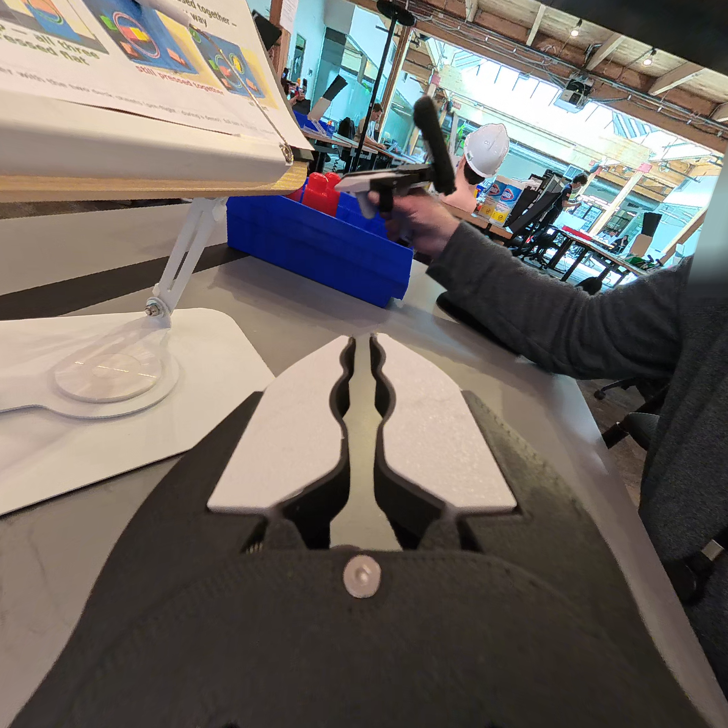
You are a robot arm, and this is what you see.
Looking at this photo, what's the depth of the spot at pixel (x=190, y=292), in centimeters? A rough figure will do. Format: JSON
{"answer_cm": 35}
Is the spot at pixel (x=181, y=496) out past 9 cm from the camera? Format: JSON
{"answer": false}
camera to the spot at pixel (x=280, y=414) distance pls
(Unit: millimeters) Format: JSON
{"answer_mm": 86}
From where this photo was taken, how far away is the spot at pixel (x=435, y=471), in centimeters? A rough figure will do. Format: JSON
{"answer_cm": 7}
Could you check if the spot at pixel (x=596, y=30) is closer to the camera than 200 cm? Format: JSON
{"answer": false}
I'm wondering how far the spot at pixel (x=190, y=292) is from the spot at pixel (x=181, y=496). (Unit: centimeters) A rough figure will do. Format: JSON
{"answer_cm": 35}
